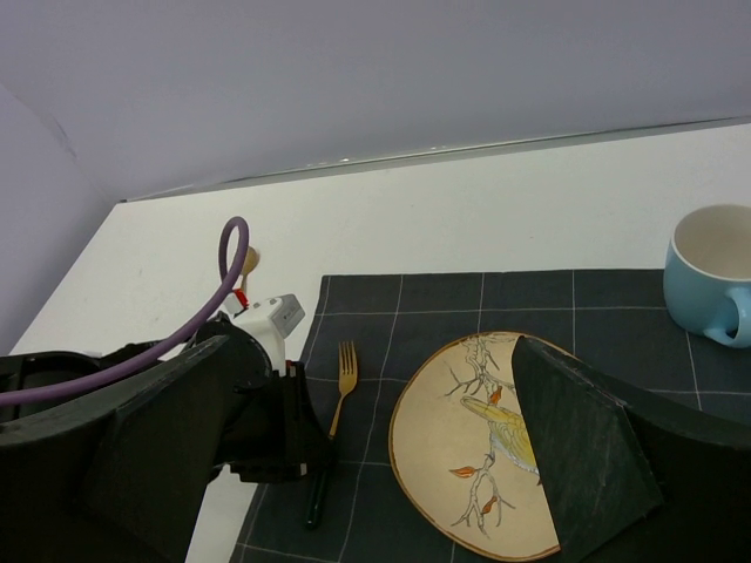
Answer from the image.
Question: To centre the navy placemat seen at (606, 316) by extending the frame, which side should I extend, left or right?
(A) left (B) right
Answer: (B) right

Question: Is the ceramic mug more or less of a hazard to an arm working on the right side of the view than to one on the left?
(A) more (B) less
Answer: (A) more

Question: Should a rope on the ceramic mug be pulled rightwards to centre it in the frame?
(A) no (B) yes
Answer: (A) no

